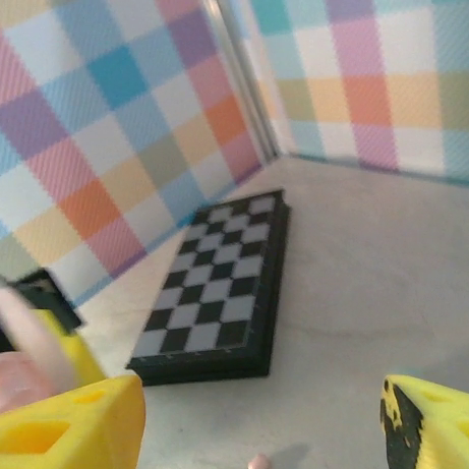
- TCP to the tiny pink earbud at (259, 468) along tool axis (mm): 177
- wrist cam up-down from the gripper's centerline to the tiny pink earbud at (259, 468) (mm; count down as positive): +284
